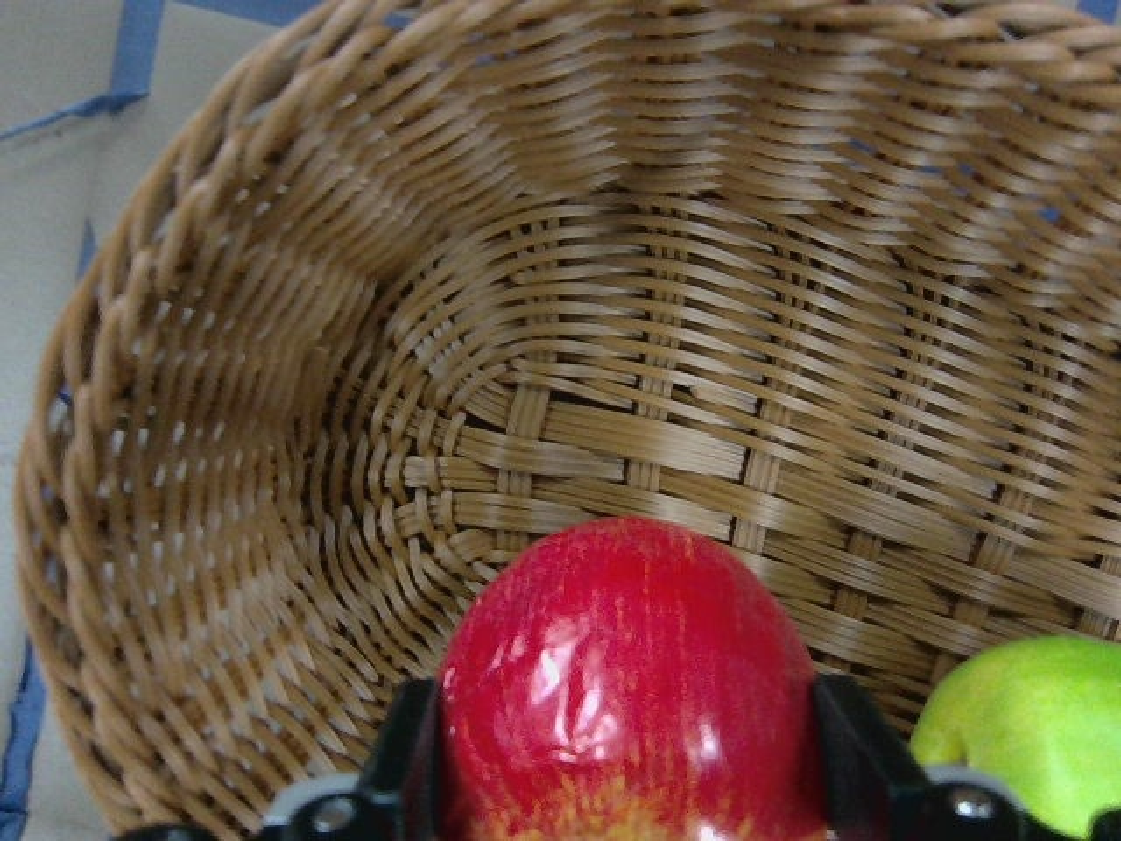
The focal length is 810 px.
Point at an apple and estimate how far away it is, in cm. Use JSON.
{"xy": [624, 675], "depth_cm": 13.2}
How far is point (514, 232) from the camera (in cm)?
20.4
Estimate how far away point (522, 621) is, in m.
0.143
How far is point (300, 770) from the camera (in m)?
0.194
